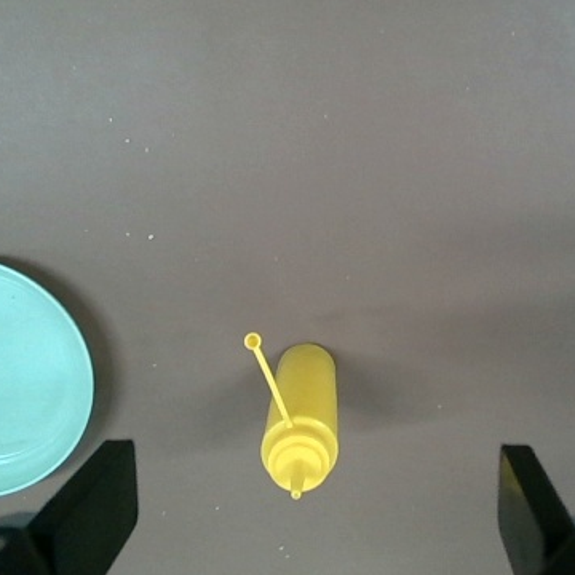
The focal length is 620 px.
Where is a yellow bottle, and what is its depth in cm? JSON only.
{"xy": [299, 441], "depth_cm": 37.1}
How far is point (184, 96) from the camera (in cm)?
47.6
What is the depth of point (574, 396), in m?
0.532
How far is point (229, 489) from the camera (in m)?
0.529
